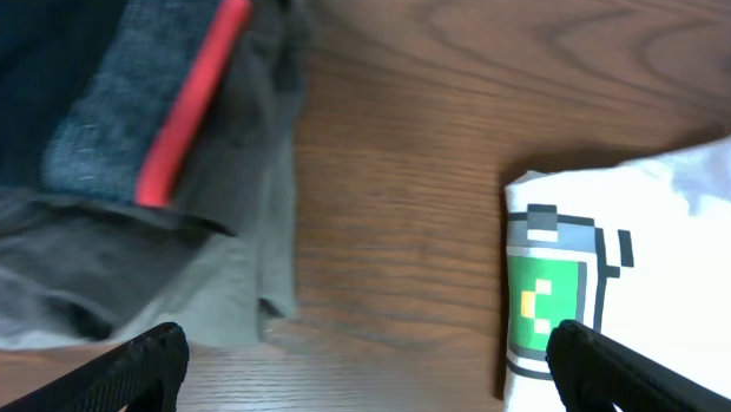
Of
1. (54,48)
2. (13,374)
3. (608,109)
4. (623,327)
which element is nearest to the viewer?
(54,48)

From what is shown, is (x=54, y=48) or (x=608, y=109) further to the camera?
(x=608, y=109)

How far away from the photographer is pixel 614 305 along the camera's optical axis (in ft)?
0.977

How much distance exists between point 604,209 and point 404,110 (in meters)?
0.175

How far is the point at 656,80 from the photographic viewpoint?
0.337m

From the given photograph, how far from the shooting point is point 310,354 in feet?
0.842

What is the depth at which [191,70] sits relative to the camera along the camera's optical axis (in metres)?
0.173

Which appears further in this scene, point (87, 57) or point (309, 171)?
point (309, 171)

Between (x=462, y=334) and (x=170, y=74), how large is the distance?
24.5 centimetres

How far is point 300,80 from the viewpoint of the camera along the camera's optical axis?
24.6 centimetres

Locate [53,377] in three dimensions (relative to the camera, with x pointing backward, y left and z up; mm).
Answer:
(-227, 186, -102)

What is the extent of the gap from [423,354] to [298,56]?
21.9cm

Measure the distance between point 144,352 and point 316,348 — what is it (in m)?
0.193

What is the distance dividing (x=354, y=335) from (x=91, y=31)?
22.2 centimetres

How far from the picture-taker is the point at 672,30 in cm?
34.7

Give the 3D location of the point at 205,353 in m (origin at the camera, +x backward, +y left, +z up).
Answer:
(-0.244, 0.102, -0.094)

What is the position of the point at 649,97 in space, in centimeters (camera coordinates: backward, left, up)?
(-33.4, -25.2, 9.6)

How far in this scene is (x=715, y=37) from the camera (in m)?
0.356

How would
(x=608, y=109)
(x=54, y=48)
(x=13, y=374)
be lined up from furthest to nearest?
(x=608, y=109) > (x=13, y=374) > (x=54, y=48)

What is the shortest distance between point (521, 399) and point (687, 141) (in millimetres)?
274

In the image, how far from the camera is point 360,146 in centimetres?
27.8

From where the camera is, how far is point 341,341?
0.261m

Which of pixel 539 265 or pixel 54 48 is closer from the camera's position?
pixel 54 48
